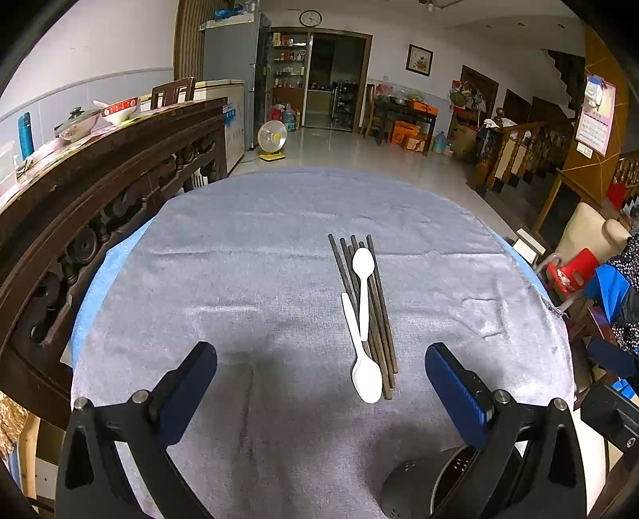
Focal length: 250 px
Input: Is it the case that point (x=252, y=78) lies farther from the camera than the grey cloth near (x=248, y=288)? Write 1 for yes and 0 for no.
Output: 1
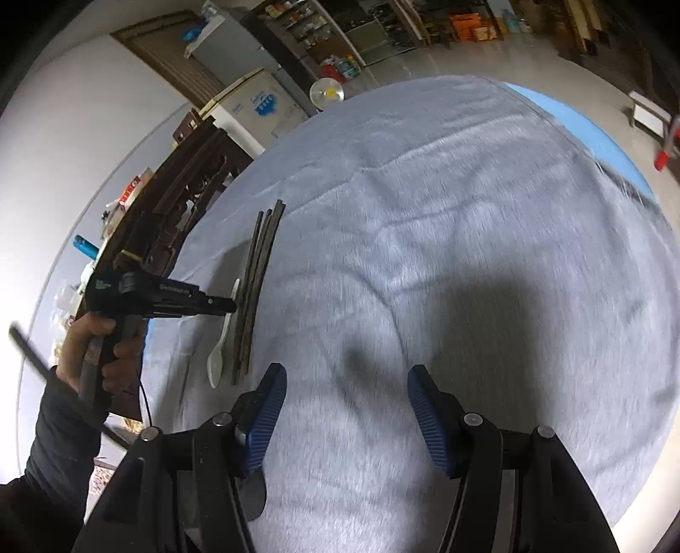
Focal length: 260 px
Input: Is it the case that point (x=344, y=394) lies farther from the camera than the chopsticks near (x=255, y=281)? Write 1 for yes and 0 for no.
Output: 0
